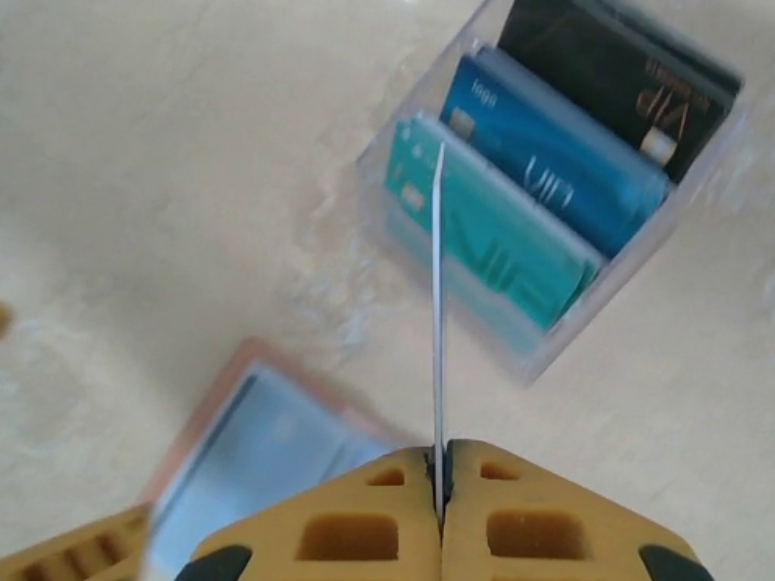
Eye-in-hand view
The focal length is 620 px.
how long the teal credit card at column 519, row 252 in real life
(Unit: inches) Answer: approximately 3.7 inches
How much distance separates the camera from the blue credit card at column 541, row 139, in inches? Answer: approximately 8.7 inches
